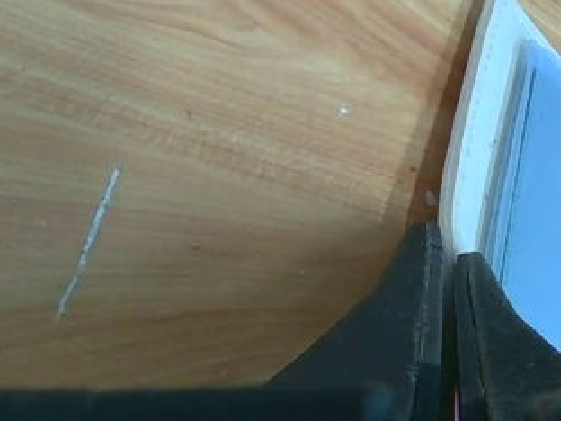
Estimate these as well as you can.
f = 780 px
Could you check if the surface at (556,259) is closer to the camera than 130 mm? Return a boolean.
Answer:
False
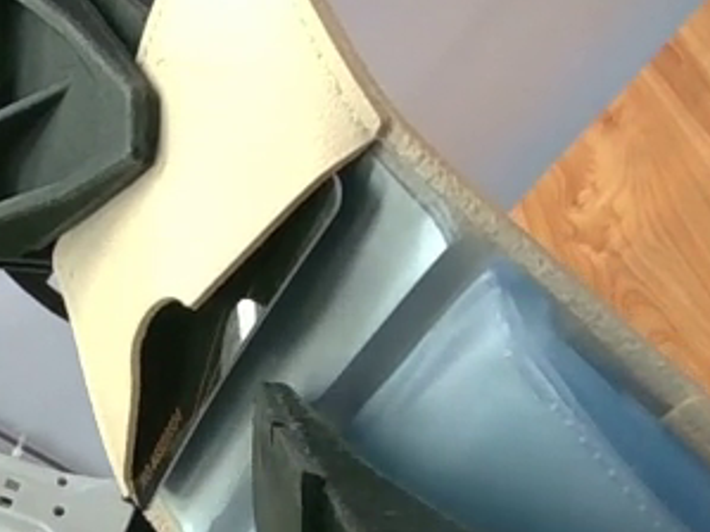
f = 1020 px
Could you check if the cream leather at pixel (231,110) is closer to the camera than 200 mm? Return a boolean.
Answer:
True
